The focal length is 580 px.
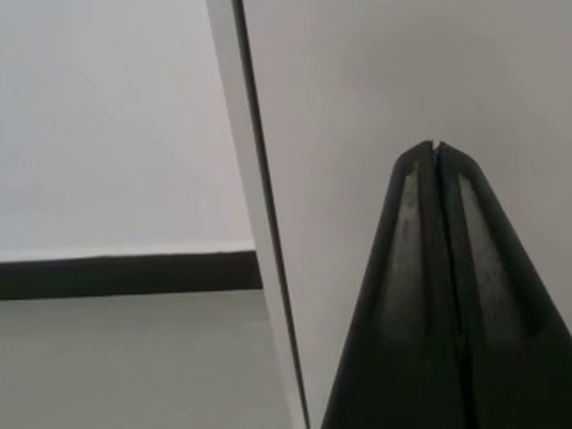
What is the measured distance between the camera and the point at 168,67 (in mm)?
491

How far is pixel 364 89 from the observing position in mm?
185

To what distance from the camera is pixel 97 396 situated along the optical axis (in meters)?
0.63

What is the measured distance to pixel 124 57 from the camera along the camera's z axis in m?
0.49

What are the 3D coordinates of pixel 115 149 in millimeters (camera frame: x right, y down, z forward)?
(-151, -60, 557)

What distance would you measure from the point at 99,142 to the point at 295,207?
1.228 ft

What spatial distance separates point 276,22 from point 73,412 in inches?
22.10

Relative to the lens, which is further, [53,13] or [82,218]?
[82,218]

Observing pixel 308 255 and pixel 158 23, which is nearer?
pixel 308 255

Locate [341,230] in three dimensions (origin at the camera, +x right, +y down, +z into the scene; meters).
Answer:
(0.023, 0.006, 0.235)

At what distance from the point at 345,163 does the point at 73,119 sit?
1.288ft

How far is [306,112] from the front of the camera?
19.1 centimetres

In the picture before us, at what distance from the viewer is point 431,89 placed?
0.618 feet

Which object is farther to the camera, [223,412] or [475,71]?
[223,412]

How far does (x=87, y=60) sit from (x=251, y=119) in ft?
1.14

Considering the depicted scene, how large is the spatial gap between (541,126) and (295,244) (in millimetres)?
108

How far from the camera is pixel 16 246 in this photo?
0.66 metres

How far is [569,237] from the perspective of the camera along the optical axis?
25.0 cm

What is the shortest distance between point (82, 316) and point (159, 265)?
11.1cm

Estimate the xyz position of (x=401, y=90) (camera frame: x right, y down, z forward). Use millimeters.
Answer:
(39, -41, 187)

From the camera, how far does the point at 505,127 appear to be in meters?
0.20

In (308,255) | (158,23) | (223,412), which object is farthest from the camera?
(223,412)

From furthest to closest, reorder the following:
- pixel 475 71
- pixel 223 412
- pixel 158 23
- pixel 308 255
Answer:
pixel 223 412 > pixel 158 23 > pixel 308 255 > pixel 475 71
